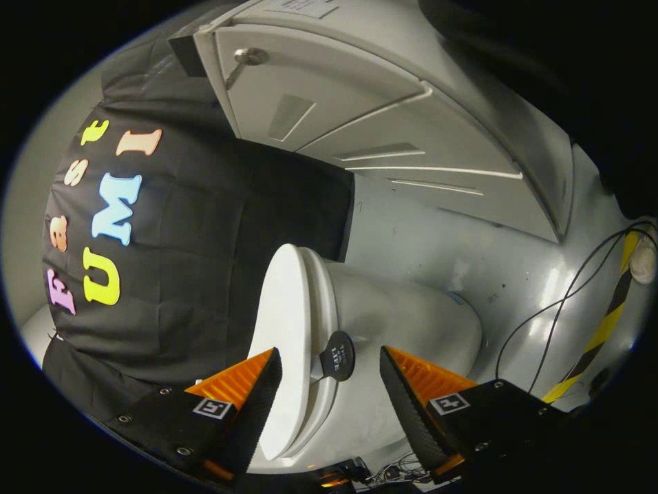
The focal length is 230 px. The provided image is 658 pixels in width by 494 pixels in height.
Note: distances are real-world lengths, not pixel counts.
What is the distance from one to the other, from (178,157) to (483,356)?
143.9 cm

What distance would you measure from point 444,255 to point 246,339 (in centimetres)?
98.1

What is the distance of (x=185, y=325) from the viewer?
88.1 centimetres

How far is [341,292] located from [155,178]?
1106mm

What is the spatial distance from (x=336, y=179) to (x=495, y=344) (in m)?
1.072

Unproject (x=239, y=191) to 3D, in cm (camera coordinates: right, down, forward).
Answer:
(-41.0, -29.7, 95.6)

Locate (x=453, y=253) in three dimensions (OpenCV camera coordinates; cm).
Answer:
(34.7, 1.7, 56.1)

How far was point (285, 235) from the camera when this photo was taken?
3.399 ft

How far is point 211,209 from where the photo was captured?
916 millimetres

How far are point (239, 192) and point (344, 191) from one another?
529 millimetres

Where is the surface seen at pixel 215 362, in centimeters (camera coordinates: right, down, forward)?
(-60.0, 67.9, 91.8)

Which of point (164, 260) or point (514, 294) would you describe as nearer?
point (514, 294)

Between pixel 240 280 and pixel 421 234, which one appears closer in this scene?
pixel 421 234

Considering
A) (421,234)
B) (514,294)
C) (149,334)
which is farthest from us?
(149,334)

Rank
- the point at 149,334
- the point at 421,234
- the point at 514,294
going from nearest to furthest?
the point at 514,294 < the point at 421,234 < the point at 149,334

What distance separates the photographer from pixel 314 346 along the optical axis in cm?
20.5

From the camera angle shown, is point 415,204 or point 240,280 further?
point 240,280

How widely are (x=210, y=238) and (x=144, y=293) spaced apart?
489 mm

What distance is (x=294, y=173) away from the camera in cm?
104.7

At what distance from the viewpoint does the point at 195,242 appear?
898 millimetres

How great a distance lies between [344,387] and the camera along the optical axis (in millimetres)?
189

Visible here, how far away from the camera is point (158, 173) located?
0.807m

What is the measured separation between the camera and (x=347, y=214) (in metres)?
1.148
